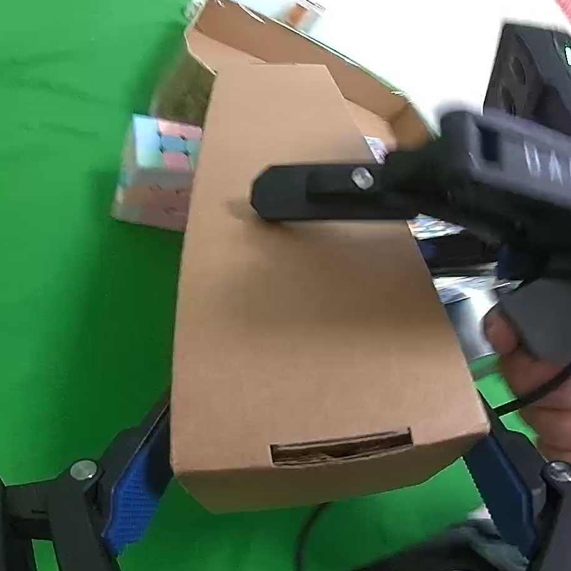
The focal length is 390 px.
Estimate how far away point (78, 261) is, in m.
0.208
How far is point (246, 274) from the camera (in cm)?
10.9
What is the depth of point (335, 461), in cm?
8.3
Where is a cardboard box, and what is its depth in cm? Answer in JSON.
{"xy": [321, 375], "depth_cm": 9.1}
